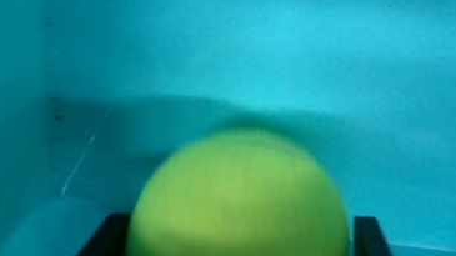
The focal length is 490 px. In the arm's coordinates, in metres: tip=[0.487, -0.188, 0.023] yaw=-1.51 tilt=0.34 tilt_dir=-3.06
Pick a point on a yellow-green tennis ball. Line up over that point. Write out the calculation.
Yellow-green tennis ball: pixel (237, 250)
Spot straight below the gripper: (248, 182)
Gap right in the picture: about -0.001 m
Gap up in the picture: about 0.023 m (as if seen from straight overhead; perspective puts the point's pixel below the landing spot)
Picture right, in the arm's axes = (cos(yaw), sin(yaw)) = (cos(-1.51), sin(-1.51)) = (0.061, -0.998)
Picture up, in the arm's axes = (-sin(yaw), cos(yaw)) = (0.998, 0.061)
Move = gap right * picture right + gap up * picture up = -0.001 * (0.061, -0.998) + 0.023 * (0.998, 0.061) = (0.023, 0.002) m
Target = tip + move = (0.487, -0.188) + (0.023, 0.002) = (0.510, -0.186) m
Distance to move = sqrt(0.023^2 + 0.002^2) = 0.023 m
Lined up already (within 0.02 m)? 0.023 >= 0.02, so no
